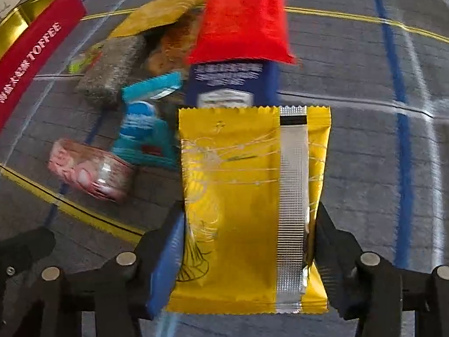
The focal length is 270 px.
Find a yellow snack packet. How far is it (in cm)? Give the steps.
Location: (253, 165)
Endpoints: (185, 209), (316, 211)
Size in the image = √((316 − 185)² + (211 − 209)²) = 131 px
Real size ≈ 5.5 cm
Distance from the camera = focal length × real size / size in the image = 270 × 5.5 / 131 = 11.3 cm
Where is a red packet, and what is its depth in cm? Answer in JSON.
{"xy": [95, 171], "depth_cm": 12.0}
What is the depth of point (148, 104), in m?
0.148
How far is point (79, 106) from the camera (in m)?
0.192
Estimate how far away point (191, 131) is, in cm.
12.3
